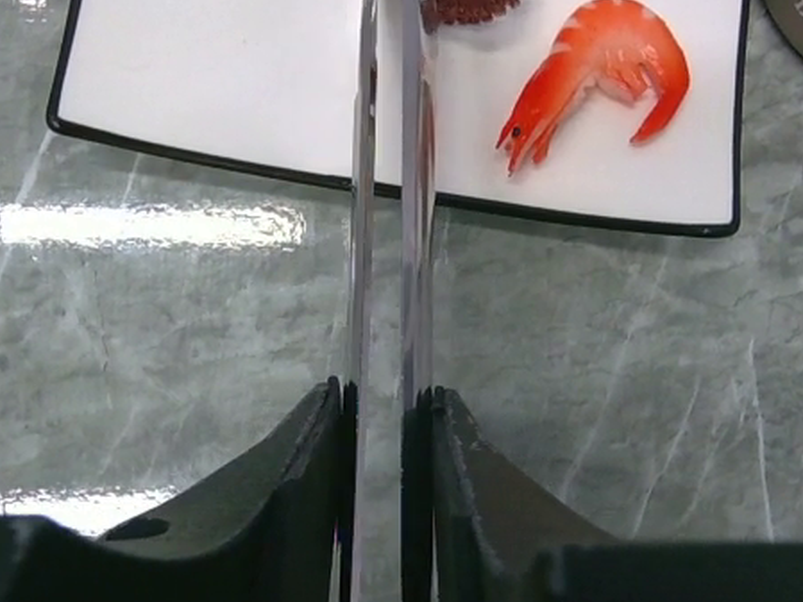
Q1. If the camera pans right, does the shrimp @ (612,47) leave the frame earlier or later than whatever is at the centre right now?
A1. later

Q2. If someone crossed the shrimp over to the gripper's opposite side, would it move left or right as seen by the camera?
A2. left

